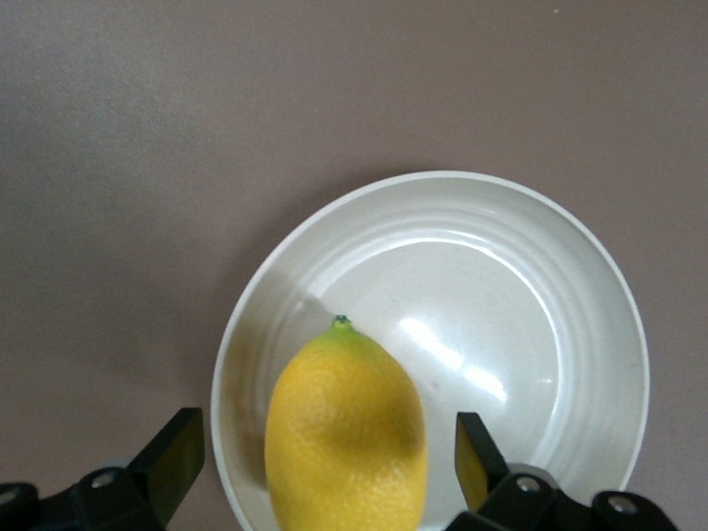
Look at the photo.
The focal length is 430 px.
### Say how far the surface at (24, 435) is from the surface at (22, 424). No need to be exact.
5 mm

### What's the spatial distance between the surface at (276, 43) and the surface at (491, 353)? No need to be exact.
175 mm

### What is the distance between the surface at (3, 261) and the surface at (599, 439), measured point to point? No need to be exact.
279 mm

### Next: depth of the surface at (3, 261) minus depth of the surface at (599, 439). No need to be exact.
-35 mm

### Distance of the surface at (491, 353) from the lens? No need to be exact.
208 mm

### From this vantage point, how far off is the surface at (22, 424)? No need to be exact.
178 mm

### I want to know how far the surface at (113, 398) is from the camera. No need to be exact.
184 mm

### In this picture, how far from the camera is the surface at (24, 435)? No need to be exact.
178 mm

